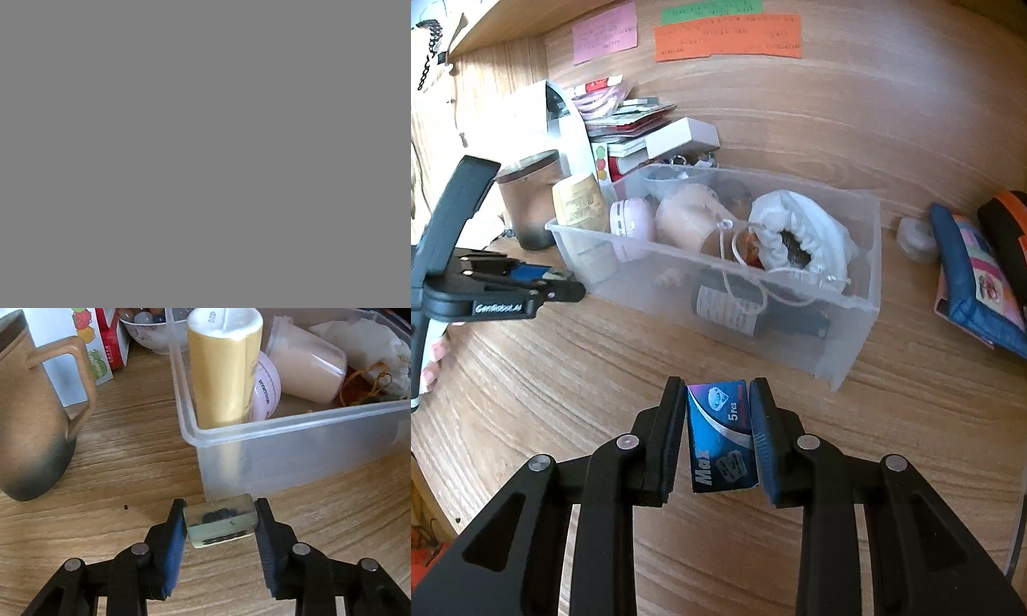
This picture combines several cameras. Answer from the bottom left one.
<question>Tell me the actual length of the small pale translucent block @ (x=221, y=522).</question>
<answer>0.033 meters</answer>
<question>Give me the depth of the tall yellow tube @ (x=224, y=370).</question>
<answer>0.072 meters</answer>
